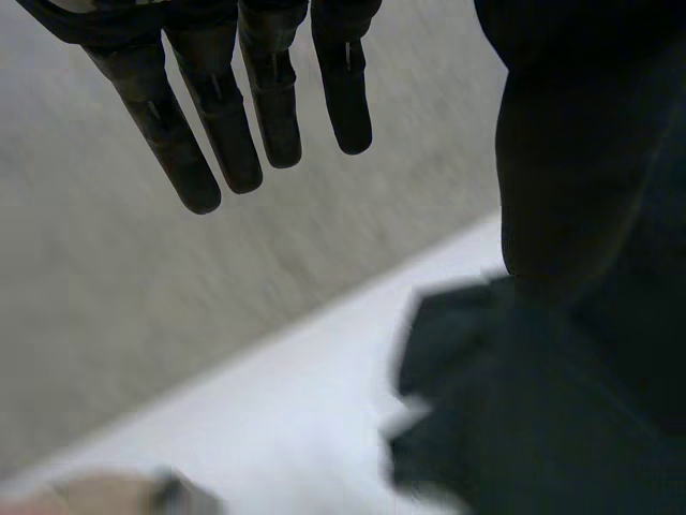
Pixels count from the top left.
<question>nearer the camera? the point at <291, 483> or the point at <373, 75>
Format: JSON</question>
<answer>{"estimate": "point at <291, 483>"}</answer>
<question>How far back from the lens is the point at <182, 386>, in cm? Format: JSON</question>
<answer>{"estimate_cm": 66.0}</answer>
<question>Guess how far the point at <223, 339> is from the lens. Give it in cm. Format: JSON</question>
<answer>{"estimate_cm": 68.3}</answer>
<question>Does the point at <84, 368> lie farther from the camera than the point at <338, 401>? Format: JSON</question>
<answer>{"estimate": true}</answer>
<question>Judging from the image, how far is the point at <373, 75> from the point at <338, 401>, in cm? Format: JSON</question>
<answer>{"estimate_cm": 59.1}</answer>
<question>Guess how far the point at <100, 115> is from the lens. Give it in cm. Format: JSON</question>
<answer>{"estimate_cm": 59.1}</answer>
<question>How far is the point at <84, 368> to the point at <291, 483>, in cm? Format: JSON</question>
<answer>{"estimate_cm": 41.3}</answer>
